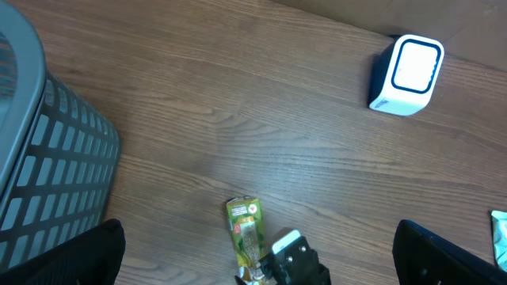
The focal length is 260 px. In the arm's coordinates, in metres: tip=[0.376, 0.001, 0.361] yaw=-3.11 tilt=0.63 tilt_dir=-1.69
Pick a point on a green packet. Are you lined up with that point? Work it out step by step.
Green packet: at (243, 206)
Where the gripper would land if lowered straight down: (231, 197)
Gap right in the image: about 0.019 m
Gap up in the image: about -0.013 m
Image right, in the arm's axes = (cos(yaw), sin(yaw)) = (cos(-3.11), sin(-3.11)) = (-1.000, -0.032)
Image up, in the arm's axes = (-sin(yaw), cos(yaw)) = (0.032, -1.000)
Move = gap right * image right + gap up * image up = 0.019 * (-1.000, -0.032) + (-0.013) * (0.032, -1.000) = (-0.019, 0.012) m
Goal = tip + move = (0.376, 0.001) + (-0.019, 0.012) = (0.357, 0.013) m
Length of the move = sqrt((-0.019)^2 + 0.012^2) = 0.022 m
Lined up (within 0.02 m)? 0.022 >= 0.02, so no
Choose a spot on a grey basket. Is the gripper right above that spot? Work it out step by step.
Grey basket: at (60, 146)
Where the gripper would land if lowered straight down: (231, 197)
Gap right in the image: about -0.175 m
Gap up in the image: about 0.057 m
Image right, in the arm's axes = (cos(yaw), sin(yaw)) = (cos(-3.11), sin(-3.11)) = (-1.000, -0.032)
Image up, in the arm's axes = (-sin(yaw), cos(yaw)) = (0.032, -1.000)
Move = gap right * image right + gap up * image up = -0.175 * (-1.000, -0.032) + 0.057 * (0.032, -1.000) = (0.177, -0.051) m
Goal = tip + move = (0.376, 0.001) + (0.177, -0.051) = (0.553, -0.050) m
Length of the move = sqrt(0.177^2 + (-0.051)^2) = 0.184 m
Lined up (within 0.02 m)? 0.184 >= 0.02, so no
